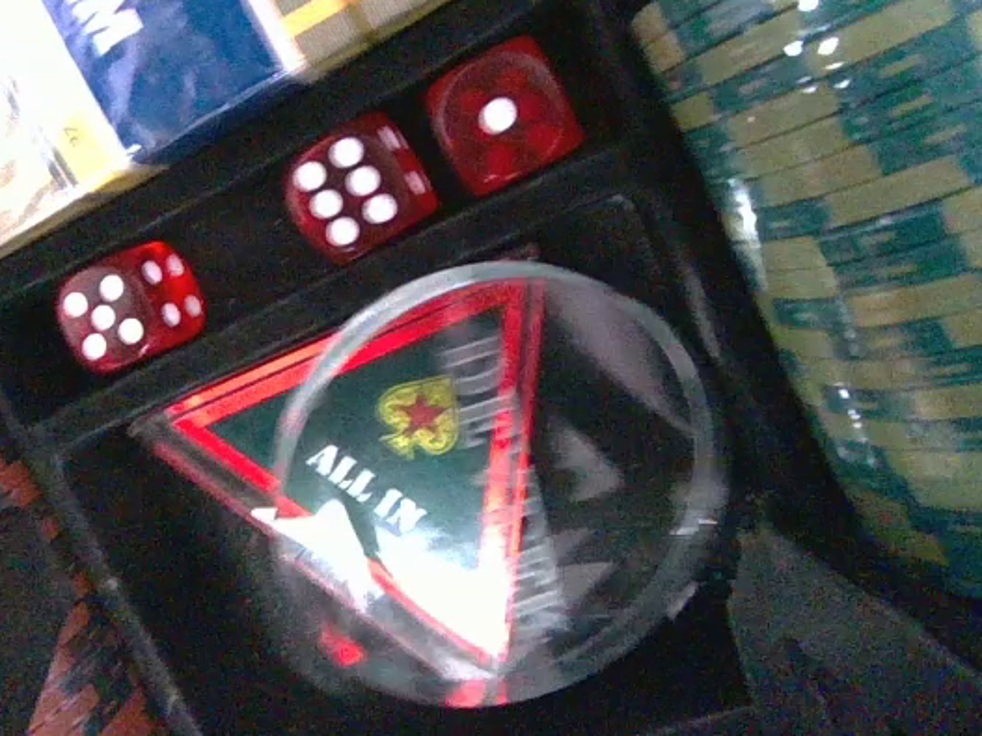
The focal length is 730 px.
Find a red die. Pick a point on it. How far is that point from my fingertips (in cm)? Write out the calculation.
Where the fingertips would meet: at (394, 546), depth ~ 9.5 cm
Red die: at (131, 306), depth ~ 10.6 cm
Forward = object depth - fingertip depth = 10.6 - 9.5 = 1.1 cm
Right of the fingertips ~ -3.8 cm
Down from the fingertips ~ -3.1 cm
Distance = sqrt(forward**2 + right**2 + down**2) = sqrt(1.1**2 + (-3.8)**2 + (-3.1)**2) = 5.0 cm
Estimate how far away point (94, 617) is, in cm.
11.1
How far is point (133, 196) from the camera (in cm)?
10.6
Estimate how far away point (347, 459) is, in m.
0.112
